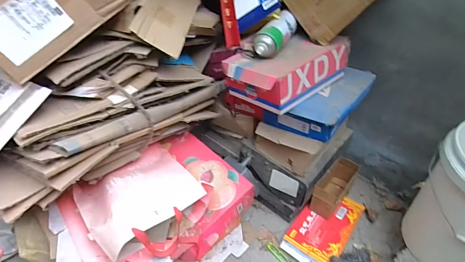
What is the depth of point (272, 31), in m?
0.891
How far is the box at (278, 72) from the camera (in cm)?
93.1
